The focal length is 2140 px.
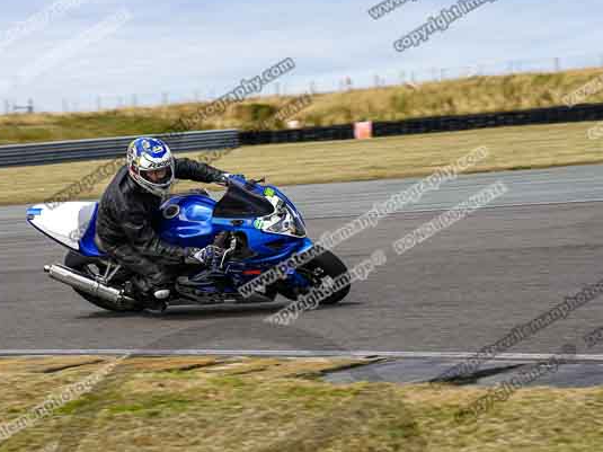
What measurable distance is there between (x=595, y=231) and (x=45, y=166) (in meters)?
45.4

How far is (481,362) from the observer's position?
12680mm

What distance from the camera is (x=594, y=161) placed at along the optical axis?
41.8 meters

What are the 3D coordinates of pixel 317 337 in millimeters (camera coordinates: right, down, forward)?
(111, 784, 15068)

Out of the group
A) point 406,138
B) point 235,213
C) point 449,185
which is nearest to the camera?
point 235,213

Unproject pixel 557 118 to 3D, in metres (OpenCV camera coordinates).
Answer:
(8.30, -3.48, 69.80)

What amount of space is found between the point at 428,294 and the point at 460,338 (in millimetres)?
3481

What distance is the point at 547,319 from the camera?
596 inches

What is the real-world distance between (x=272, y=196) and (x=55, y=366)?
369cm

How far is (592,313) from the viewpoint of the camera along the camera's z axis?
15.3 m

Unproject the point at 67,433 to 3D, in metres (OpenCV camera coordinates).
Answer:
(-1.17, 1.03, 10.63)

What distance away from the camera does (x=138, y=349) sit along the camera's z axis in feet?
49.8

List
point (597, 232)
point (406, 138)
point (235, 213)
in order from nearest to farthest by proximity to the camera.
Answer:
point (235, 213)
point (597, 232)
point (406, 138)

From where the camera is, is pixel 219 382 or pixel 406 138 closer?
pixel 219 382

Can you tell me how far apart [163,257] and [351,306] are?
1.57 m

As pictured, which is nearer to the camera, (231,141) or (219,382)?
(219,382)

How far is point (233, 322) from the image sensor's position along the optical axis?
1684 centimetres

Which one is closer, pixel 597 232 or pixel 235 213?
pixel 235 213

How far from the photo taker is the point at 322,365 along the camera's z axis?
1292 centimetres

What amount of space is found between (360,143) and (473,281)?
162ft

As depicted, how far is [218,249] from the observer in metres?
17.0

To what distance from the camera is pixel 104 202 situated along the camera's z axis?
17.9 m

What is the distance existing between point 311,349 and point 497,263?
6231 mm
